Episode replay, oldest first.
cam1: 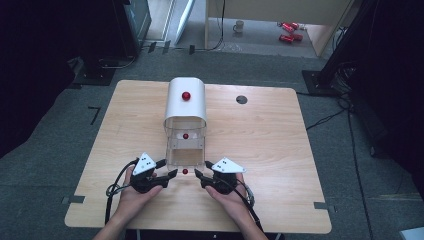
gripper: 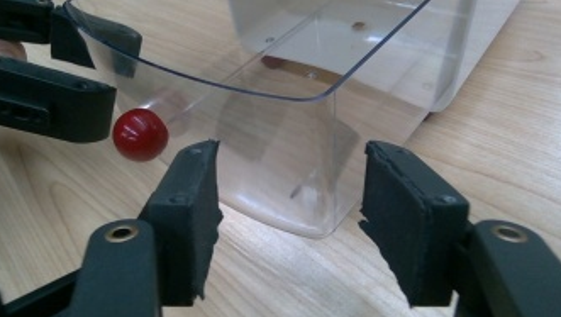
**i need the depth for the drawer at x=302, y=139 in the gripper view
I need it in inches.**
3.1

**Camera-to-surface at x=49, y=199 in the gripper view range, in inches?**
7.1

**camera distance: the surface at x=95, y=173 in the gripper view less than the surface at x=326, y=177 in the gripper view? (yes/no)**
No

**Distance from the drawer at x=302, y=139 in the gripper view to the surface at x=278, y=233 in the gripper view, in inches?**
3.2

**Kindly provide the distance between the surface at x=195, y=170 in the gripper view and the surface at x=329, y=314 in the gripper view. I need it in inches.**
3.2

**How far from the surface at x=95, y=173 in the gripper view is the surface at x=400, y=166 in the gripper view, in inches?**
6.5

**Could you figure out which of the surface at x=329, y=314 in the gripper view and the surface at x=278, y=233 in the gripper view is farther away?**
surface at x=278, y=233 in the gripper view

